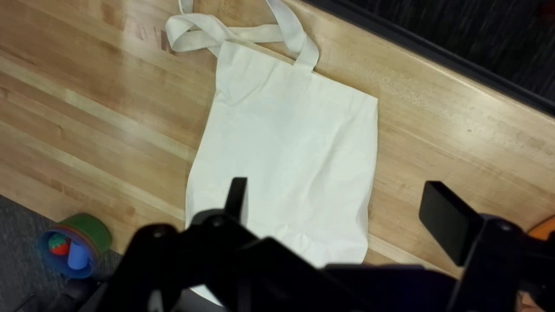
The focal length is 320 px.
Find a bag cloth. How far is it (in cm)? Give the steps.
Pixel: (289, 138)
Edges: (204, 133), (377, 133)
Size in the image = 377 - 204 = 173 px
True size: about 23.1 cm
Depth = focal length * true size / size in the image = 320 * 23.1 / 173 = 42.7 cm
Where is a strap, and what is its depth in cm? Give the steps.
Pixel: (185, 40)
Edges: (170, 17), (309, 37)
Size in the image = sqrt((309 - 170)^2 + (37 - 17)^2) = 140 px
True size: about 17.9 cm
Depth = focal length * true size / size in the image = 320 * 17.9 / 140 = 40.9 cm
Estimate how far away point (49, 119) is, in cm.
55.1
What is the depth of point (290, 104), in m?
0.411
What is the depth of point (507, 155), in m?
0.403
